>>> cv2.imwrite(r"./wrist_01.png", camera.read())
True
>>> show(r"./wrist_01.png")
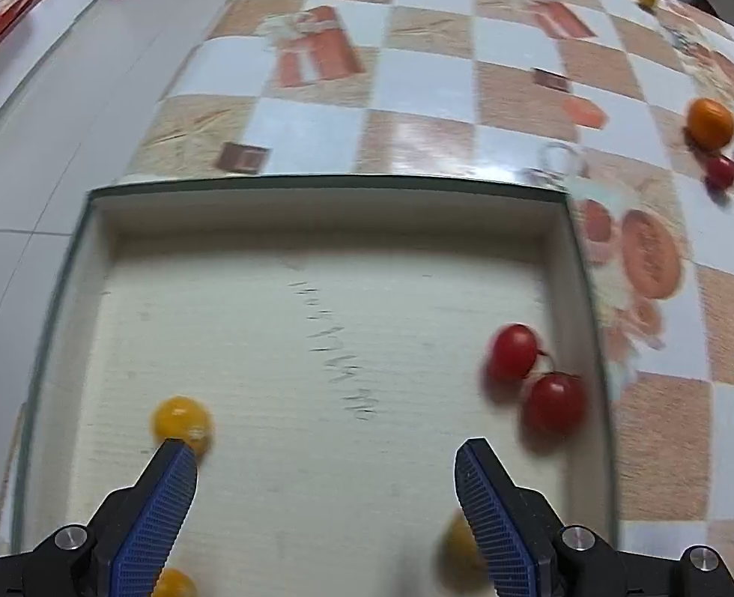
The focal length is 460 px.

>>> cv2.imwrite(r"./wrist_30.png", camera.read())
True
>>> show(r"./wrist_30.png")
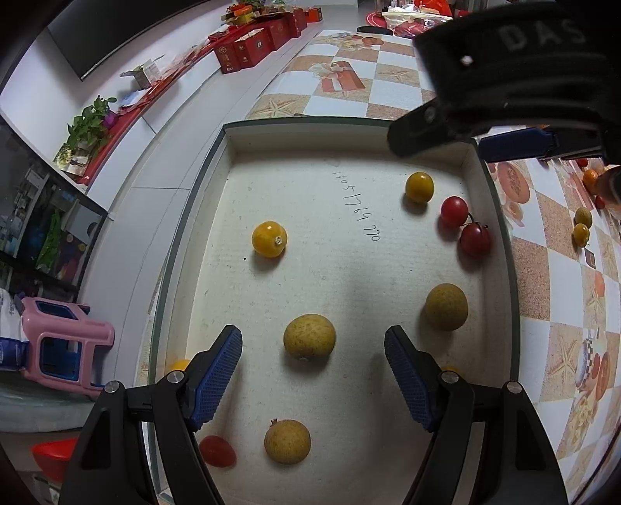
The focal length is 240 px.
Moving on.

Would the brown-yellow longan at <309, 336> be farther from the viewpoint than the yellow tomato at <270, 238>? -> no
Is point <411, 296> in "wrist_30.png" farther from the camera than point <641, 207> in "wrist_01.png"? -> no
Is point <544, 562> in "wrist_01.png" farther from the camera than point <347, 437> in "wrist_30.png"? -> no
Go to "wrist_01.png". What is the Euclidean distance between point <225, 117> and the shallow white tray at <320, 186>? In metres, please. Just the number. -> 0.106
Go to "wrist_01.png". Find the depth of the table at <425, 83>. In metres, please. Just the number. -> 0.262
